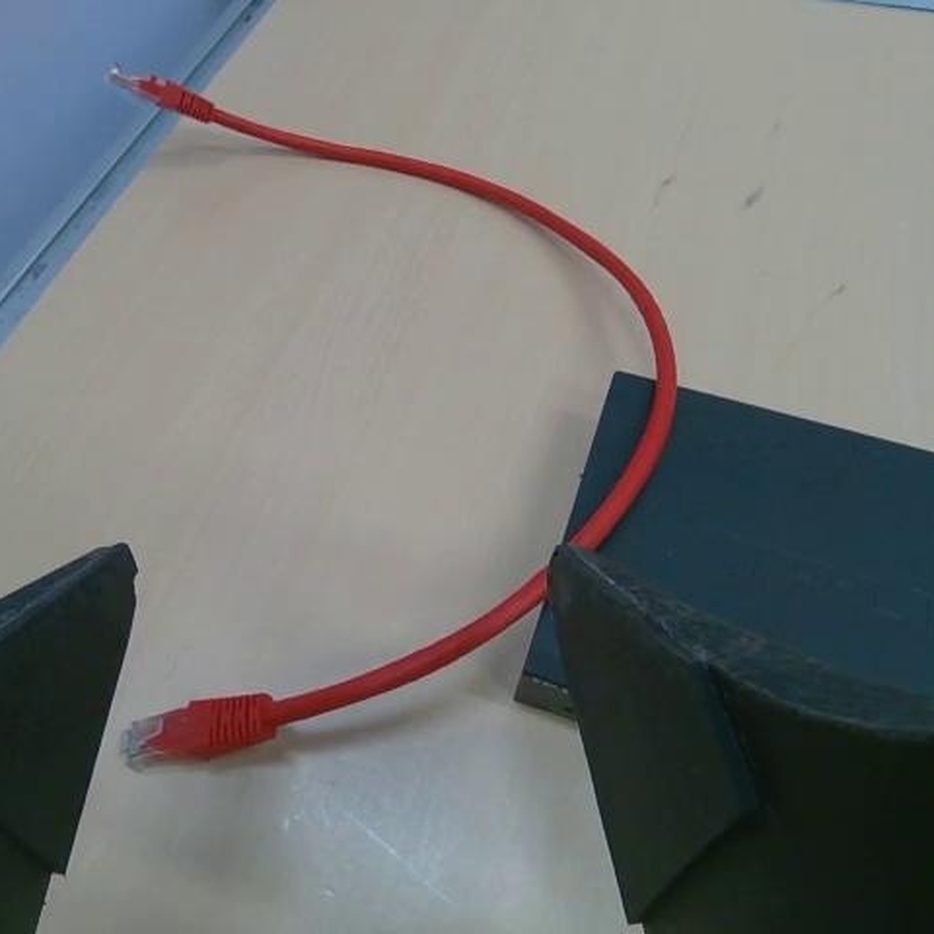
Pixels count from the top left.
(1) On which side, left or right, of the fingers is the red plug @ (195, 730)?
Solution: left
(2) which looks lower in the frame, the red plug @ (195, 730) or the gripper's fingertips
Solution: the red plug @ (195, 730)
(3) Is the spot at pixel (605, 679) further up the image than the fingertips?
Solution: no
